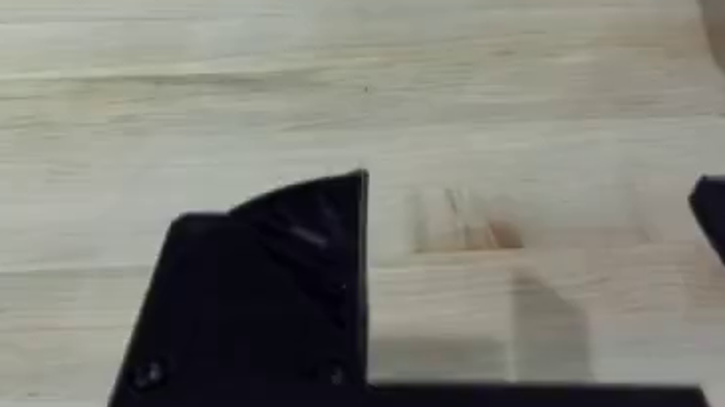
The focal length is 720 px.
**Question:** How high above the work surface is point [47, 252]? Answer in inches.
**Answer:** around 0.0in

